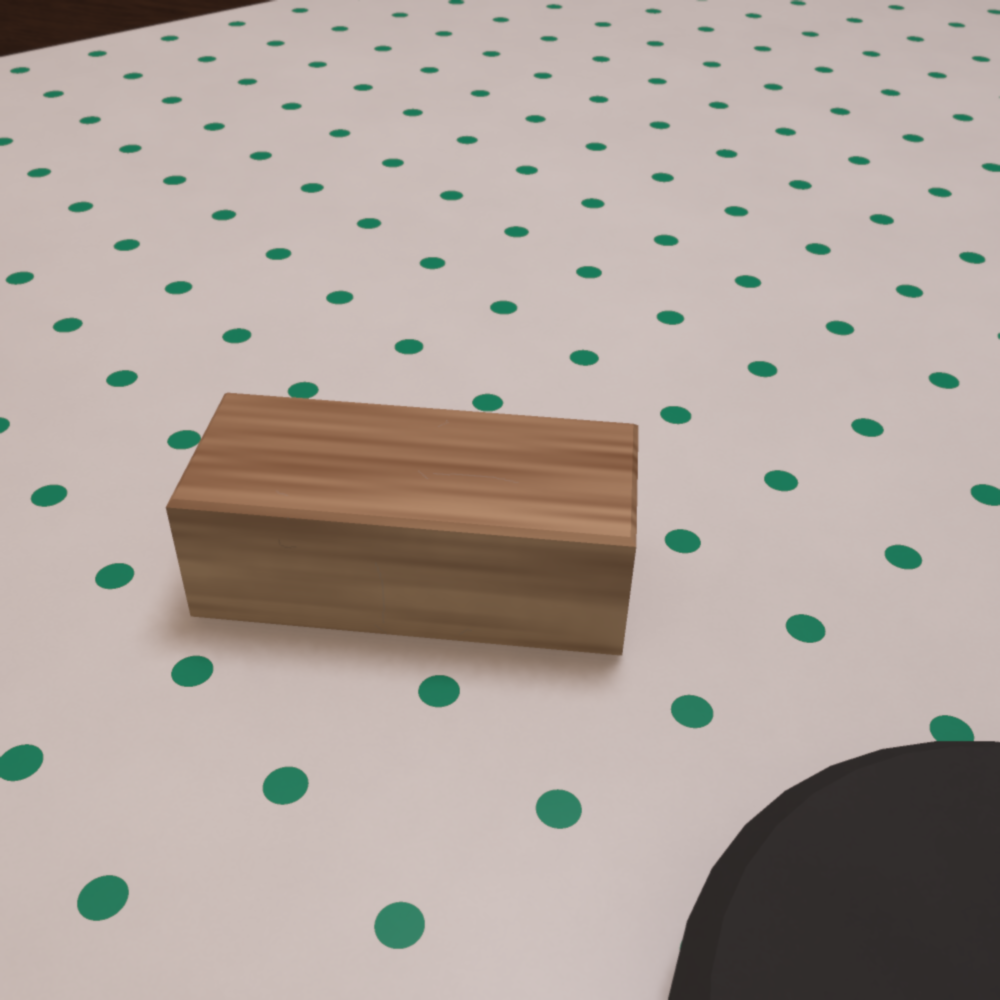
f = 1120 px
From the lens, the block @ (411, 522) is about 20.9 cm away.
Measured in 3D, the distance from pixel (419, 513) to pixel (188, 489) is 4.5 cm.
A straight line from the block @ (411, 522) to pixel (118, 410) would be 11.8 cm long.
